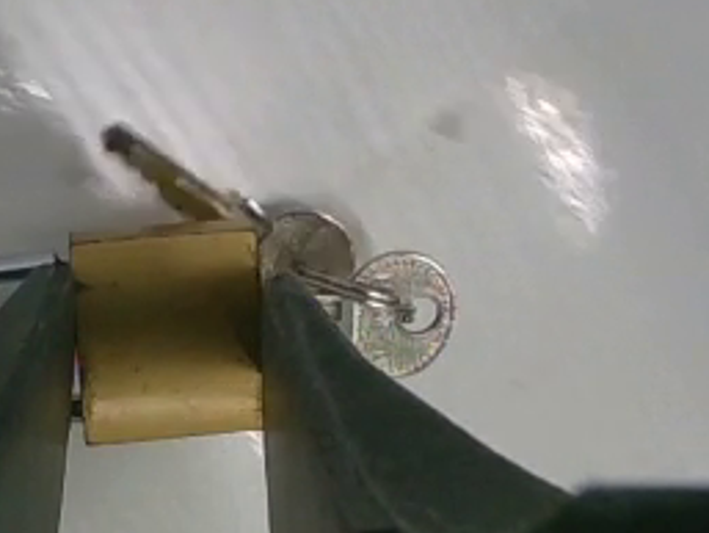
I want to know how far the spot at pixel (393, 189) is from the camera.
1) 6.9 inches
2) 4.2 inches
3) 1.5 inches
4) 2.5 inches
1)
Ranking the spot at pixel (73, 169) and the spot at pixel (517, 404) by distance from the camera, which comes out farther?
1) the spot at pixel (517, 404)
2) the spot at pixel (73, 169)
1)
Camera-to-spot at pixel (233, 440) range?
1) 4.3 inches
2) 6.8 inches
2)
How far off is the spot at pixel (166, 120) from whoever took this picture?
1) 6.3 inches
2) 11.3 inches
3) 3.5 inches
1)
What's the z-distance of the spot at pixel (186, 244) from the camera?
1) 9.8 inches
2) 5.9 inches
2)
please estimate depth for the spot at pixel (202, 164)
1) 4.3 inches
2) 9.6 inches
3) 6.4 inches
3)
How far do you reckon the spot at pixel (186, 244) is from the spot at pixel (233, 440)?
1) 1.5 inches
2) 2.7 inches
1)
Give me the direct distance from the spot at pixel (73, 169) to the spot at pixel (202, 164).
0.8 inches
